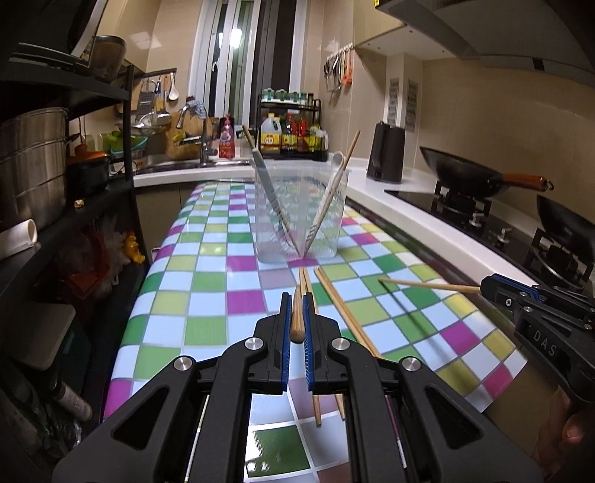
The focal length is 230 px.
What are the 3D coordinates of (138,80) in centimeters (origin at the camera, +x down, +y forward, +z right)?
(-104.3, 92.0, -103.5)

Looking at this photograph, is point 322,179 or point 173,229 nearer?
point 322,179

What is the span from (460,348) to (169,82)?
173.0 centimetres

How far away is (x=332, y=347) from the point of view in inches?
2.86

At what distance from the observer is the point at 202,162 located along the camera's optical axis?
1.21 meters

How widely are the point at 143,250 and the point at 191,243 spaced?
2.272ft

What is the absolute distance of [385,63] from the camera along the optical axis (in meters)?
0.92

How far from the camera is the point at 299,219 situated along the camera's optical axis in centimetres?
36.2

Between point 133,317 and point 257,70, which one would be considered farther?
point 257,70

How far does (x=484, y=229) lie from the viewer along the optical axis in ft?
1.44

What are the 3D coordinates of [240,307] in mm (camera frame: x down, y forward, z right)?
(83, 274, -72)

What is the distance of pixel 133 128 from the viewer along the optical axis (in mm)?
872

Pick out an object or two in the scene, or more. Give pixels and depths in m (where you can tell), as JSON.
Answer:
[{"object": "knife", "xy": [266, 178], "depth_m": 0.315}, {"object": "wooden chopstick", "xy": [296, 320]}, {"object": "white spoon", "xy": [329, 186], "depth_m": 0.349}]

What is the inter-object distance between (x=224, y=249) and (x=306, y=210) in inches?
6.43

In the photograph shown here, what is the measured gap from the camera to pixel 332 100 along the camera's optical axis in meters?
1.16

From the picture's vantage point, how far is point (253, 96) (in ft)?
4.35

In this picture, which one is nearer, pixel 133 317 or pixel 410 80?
pixel 133 317

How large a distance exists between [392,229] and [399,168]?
0.44m
